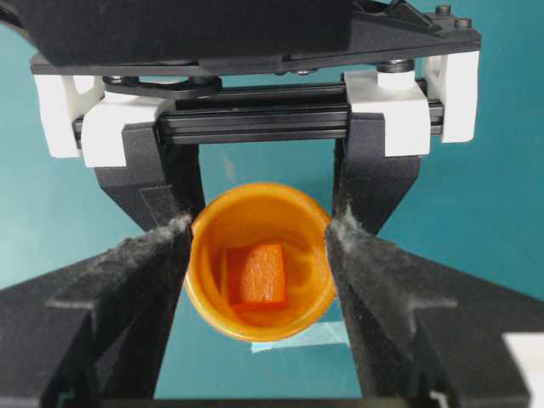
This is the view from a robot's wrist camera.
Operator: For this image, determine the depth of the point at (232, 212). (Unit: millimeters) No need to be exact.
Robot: 168 mm
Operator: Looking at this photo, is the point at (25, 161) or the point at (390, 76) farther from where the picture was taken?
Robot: the point at (25, 161)
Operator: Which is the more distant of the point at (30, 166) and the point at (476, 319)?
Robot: the point at (30, 166)
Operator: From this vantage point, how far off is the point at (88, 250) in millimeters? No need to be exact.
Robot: 303 mm
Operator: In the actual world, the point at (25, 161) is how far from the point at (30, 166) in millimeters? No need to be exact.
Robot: 4 mm
